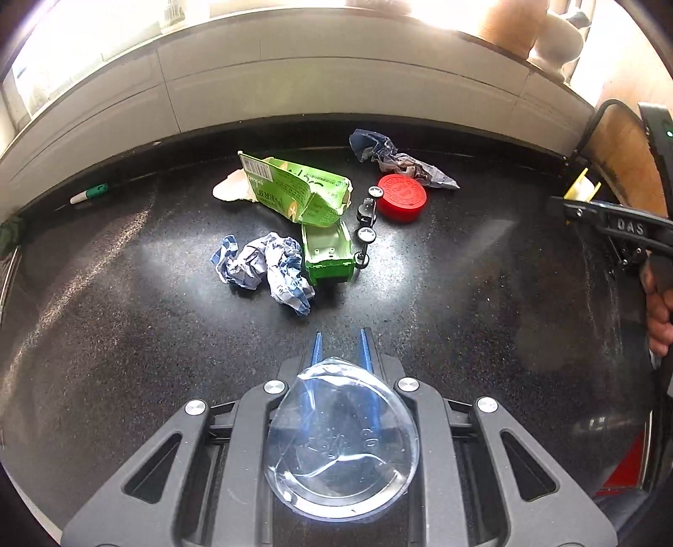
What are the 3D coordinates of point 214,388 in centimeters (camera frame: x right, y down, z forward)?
(-8.8, 8.2, 15.7)

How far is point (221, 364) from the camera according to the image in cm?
16.6

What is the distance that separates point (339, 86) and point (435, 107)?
12.5 cm

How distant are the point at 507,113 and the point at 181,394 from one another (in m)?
0.49

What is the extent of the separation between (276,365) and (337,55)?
0.29 m

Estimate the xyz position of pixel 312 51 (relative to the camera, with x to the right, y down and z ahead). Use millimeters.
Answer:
(-26, -224, 190)

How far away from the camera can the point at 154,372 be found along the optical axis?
6.11 inches

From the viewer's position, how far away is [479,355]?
0.18 metres

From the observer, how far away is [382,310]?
7.68 inches

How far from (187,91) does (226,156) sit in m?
0.10

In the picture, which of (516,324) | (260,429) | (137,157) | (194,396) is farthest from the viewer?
(137,157)

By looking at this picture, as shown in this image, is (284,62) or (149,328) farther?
(284,62)

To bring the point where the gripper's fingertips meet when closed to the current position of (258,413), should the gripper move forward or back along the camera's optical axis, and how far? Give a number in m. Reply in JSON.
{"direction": "back", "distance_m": 0.066}

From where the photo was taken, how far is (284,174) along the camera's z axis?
0.18 metres

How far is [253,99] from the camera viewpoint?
23.0cm

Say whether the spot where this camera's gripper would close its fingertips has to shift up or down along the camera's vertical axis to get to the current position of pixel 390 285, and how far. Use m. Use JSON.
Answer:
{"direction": "up", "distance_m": 0.024}

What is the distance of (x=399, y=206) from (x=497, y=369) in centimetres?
16.8

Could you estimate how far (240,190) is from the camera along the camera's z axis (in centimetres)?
23.2

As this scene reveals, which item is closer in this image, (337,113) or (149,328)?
(149,328)

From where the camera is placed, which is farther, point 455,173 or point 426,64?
point 455,173

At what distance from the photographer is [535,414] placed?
6.04 inches

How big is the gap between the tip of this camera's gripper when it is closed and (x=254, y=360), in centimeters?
7.6

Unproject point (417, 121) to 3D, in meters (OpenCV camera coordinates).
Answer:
(0.099, -0.189, 0.271)

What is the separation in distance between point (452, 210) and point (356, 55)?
0.20m

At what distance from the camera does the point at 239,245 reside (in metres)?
0.21

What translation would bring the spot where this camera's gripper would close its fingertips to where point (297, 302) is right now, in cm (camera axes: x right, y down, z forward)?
(-2.7, -1.5, 4.1)

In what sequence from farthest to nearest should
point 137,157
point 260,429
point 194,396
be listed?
1. point 137,157
2. point 194,396
3. point 260,429
